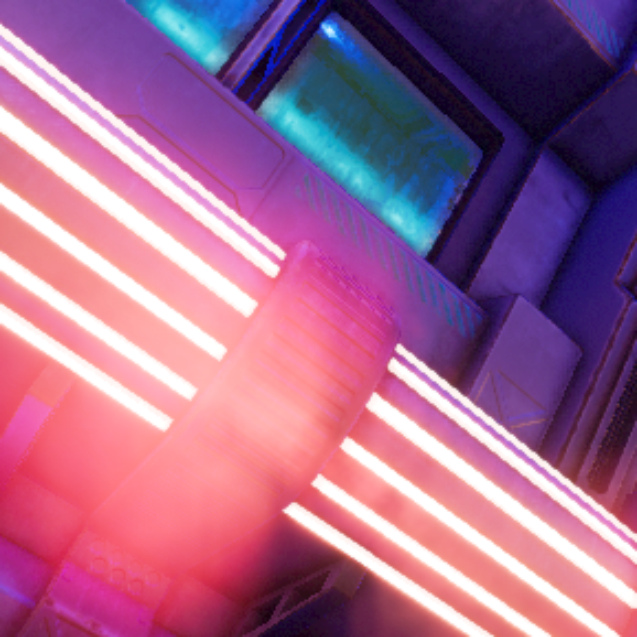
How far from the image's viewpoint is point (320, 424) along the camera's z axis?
207 cm

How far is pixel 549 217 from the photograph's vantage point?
13.6 feet

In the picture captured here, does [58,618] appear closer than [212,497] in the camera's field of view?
No

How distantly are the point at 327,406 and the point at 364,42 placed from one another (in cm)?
285

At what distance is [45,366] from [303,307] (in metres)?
0.81

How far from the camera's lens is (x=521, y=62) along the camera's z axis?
4195 millimetres

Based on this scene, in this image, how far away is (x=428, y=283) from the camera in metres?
3.16

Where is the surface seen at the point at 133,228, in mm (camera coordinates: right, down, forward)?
(-518, -233, 2069)

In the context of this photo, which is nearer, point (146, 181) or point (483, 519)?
point (146, 181)

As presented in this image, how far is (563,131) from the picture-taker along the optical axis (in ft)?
13.8

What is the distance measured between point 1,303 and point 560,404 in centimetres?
227

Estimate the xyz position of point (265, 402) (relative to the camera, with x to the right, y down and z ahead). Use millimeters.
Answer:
(-152, 252, 2027)

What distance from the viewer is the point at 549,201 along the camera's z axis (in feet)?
13.7

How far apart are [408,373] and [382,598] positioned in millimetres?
853

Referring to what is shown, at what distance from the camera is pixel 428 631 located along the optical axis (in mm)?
2512

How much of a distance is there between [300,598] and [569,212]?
2.79m

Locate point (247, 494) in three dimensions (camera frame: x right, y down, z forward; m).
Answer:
(-0.22, 0.55, 2.12)

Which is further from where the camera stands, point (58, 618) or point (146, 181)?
point (58, 618)

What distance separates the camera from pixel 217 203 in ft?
7.56

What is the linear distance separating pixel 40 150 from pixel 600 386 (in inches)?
90.9

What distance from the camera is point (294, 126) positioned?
3963 millimetres

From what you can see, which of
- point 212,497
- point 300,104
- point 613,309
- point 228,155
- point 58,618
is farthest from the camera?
point 300,104

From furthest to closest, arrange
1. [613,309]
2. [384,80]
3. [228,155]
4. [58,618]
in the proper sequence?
[384,80], [613,309], [228,155], [58,618]
